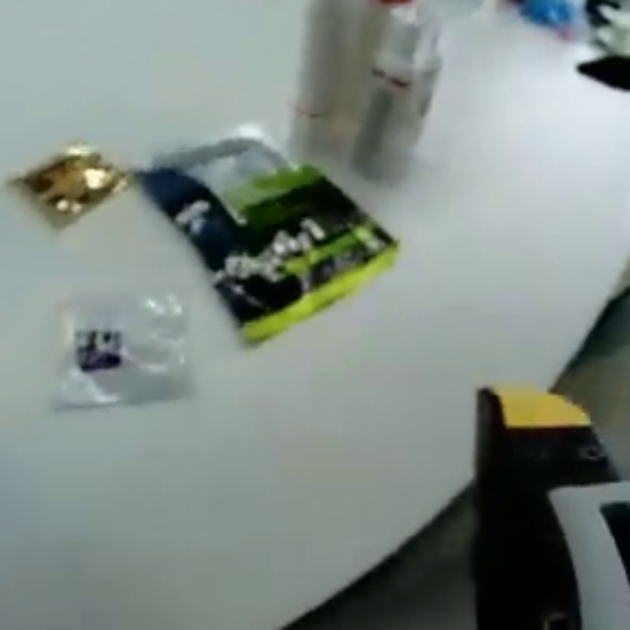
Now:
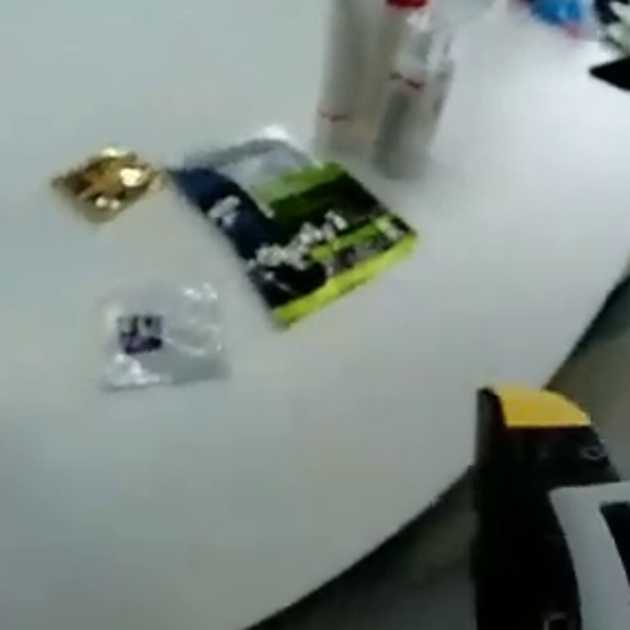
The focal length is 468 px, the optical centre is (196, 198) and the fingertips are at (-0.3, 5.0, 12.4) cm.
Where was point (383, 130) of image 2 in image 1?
[365, 128]
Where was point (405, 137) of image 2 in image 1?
[388, 137]
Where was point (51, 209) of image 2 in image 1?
[12, 210]
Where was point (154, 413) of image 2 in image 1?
[117, 431]
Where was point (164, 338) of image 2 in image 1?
[122, 355]
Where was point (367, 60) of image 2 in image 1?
[348, 52]
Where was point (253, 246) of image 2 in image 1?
[222, 256]
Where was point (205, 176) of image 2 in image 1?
[172, 179]
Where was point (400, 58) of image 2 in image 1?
[384, 55]
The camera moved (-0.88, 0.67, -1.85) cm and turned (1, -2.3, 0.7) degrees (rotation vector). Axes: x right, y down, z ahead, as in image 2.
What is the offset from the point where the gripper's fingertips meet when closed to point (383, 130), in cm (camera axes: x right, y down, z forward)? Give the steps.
In image 1: (365, 128)
Lens distortion: too large to triangulate
Depth by eye ≈ 32.1 cm
Right of the camera ≈ 13.6 cm
Down from the camera ≈ -4.9 cm
Offset = (right, down, depth) - fingertips = (13.6, -4.9, 32.1) - (-0.3, 5.0, 12.4) = (13.9, -9.9, 19.7) cm
Between the fingers? no
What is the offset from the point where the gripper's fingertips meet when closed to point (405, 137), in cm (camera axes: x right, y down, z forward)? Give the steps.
In image 1: (388, 137)
Lens distortion: too large to triangulate
Depth by eye ≈ 31.0 cm
Right of the camera ≈ 14.9 cm
Down from the camera ≈ -4.4 cm
Offset = (right, down, depth) - fingertips = (14.9, -4.4, 31.0) - (-0.3, 5.0, 12.4) = (15.2, -9.4, 18.6) cm
Between the fingers? no
